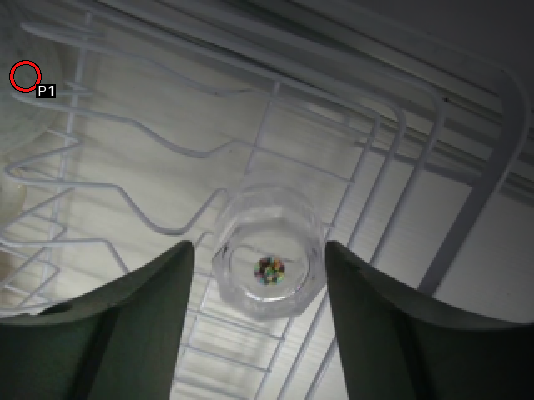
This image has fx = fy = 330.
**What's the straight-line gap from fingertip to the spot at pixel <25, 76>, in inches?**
5.1

